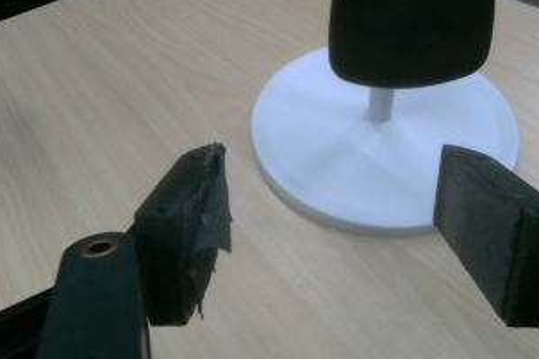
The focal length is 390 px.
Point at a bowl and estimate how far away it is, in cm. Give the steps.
Pixel: (411, 8)
Endpoints: (331, 9), (493, 9)
Size in the image = 493 − 331 = 162 px
True size ≈ 7.6 cm
Distance from the camera = focal length × true size / size in the image = 390 × 7.6 / 162 = 18.3 cm
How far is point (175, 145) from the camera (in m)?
0.32
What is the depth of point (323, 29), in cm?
42.0
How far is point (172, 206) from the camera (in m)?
0.07
